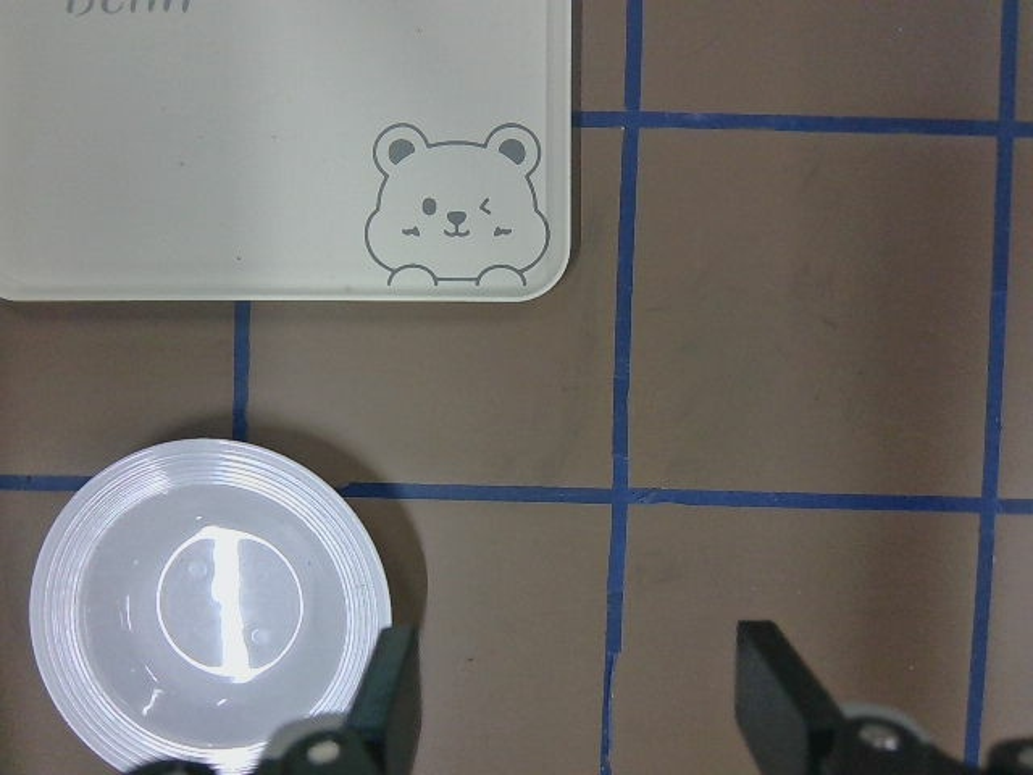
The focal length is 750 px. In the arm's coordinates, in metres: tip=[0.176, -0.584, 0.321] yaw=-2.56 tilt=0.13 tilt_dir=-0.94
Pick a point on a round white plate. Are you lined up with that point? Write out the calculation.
Round white plate: at (210, 609)
Going straight down, the gripper lands at: (544, 487)
Error right in the image ~ -0.216 m
Error up in the image ~ -0.073 m
Image right, in the arm's axes = (cos(yaw), sin(yaw)) = (cos(-2.56), sin(-2.56)) = (-0.836, -0.549)
Image up, in the arm's axes = (-sin(yaw), cos(yaw)) = (0.549, -0.836)
Move = error right * image right + error up * image up = -0.216 * (-0.836, -0.549) + (-0.073) * (0.549, -0.836) = (0.140, 0.180) m
Goal = tip + move = (0.176, -0.584) + (0.140, 0.180) = (0.316, -0.404) m
Length of the move = sqrt(0.140**2 + 0.180**2) = 0.228 m
Lined up (within 0.02 m)? 0.228 >= 0.02, so no
